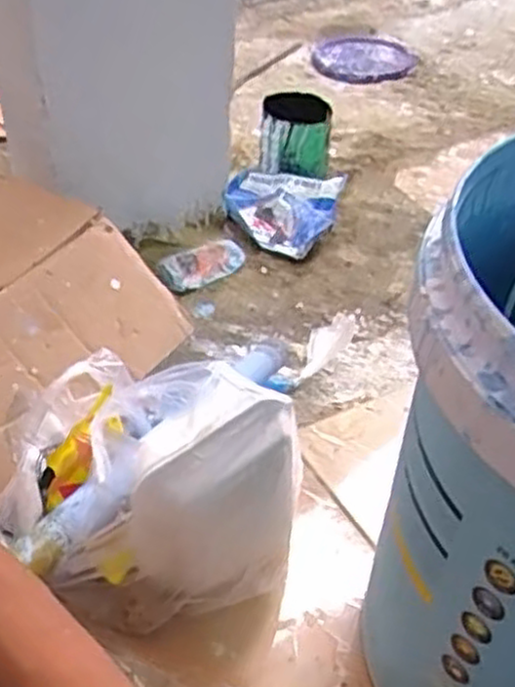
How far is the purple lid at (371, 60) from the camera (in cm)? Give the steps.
Edges: (310, 61), (419, 58)
Physical size ≈ 19.8 cm
Size in pixels = √((419 − 310)² + (61 − 58)²) = 109 px
Focal length ≈ 770 px
Distance from the camera = focal length × physical size / size in pixels = 770 × 19.8 / 109 = 139.9 cm
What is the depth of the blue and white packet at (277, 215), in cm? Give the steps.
Edges: (223, 206), (337, 206)
Physical size ≈ 15.2 cm
Size in pixels = 337 − 223 = 114 px
Distance from the camera = focal length × physical size / size in pixels = 770 × 15.2 / 114 = 102.7 cm
